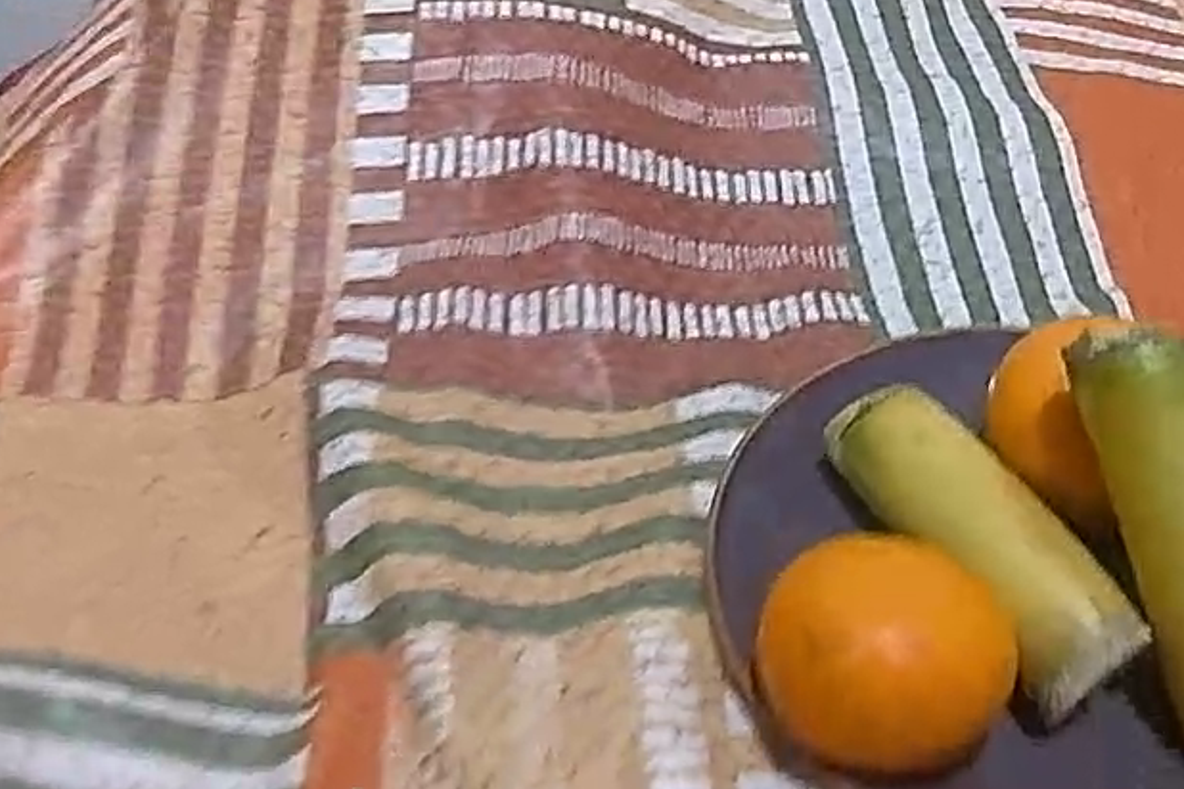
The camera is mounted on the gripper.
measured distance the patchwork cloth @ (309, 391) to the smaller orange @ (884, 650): 208 millimetres
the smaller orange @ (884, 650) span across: 62 millimetres
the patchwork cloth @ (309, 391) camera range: 356 millimetres
